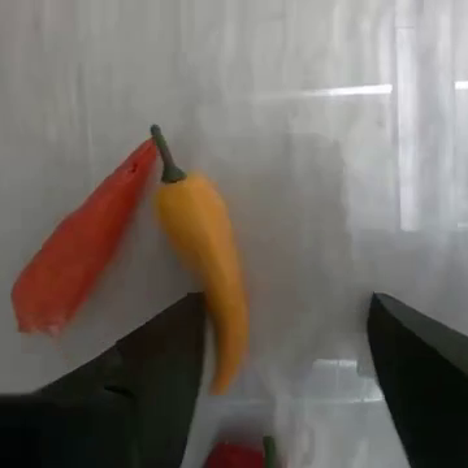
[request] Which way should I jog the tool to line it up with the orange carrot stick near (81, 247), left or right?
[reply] Left.
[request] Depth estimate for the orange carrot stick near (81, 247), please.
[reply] Approx. 9.5 cm.
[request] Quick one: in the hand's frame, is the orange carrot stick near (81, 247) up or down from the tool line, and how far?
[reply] 2.0 cm up.
